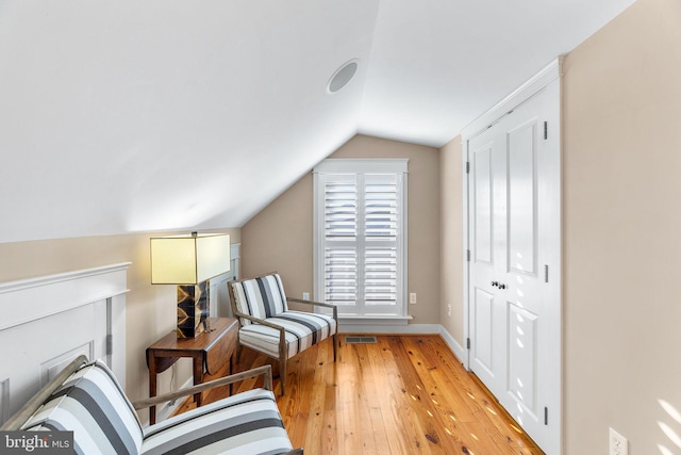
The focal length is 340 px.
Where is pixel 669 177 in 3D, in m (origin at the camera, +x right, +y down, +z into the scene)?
(1.16, -0.18, 1.20)

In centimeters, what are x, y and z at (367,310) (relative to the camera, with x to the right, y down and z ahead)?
(31, 95, 387)

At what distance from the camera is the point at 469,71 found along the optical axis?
206 centimetres

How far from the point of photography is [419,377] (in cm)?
285

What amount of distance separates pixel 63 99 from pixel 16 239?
24.5 inches

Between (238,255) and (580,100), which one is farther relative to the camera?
(238,255)

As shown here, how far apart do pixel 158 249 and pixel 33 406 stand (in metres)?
1.02

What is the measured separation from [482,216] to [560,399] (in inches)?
53.3

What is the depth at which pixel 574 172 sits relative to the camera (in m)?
1.67

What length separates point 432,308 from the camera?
12.8 feet

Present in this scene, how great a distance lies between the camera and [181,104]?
122 cm

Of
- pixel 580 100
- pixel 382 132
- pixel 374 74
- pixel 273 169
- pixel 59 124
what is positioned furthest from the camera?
pixel 382 132

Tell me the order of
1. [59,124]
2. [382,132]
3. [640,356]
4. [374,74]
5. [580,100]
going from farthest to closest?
1. [382,132]
2. [374,74]
3. [580,100]
4. [640,356]
5. [59,124]

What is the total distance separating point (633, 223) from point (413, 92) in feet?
5.33

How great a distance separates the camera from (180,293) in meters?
2.07

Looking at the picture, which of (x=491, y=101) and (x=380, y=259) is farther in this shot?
(x=380, y=259)

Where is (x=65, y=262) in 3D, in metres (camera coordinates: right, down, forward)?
(-1.12, 0.14, 1.38)

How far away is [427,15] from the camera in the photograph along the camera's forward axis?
62.1 inches

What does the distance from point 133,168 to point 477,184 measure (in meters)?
2.44

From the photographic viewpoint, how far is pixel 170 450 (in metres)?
1.28

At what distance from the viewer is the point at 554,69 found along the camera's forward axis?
5.82 ft

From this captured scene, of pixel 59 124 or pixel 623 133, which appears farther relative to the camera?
pixel 623 133

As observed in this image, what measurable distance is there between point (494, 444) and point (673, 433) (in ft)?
3.30
